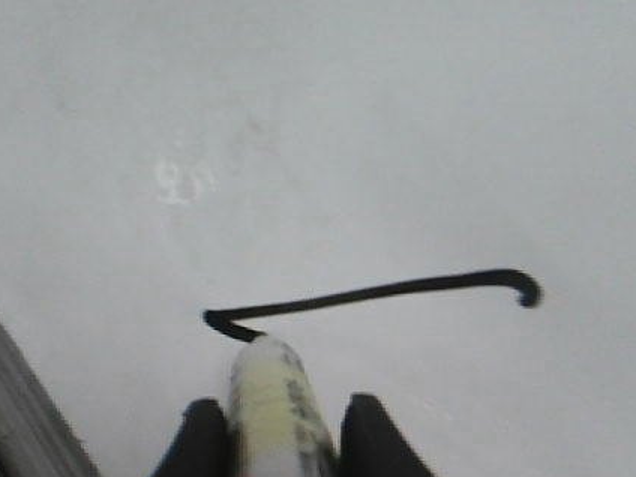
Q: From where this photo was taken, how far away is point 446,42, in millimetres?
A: Approximately 171mm.
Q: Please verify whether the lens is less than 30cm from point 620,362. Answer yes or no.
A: yes
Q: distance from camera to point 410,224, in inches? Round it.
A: 6in from the camera.
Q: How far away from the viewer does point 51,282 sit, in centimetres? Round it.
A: About 20cm.
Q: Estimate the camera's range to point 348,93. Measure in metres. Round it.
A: It's roughly 0.18m from the lens.
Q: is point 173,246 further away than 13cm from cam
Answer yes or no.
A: yes
